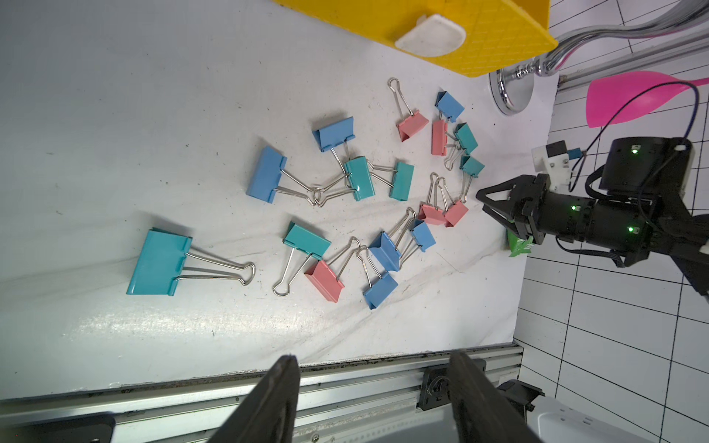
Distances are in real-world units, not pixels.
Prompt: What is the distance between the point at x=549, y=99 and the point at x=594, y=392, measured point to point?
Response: 26.9 inches

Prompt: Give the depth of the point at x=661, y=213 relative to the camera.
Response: 10.3 inches

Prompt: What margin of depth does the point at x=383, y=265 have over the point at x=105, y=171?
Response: 6.8 inches

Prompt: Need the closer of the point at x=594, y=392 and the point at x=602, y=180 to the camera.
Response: the point at x=602, y=180

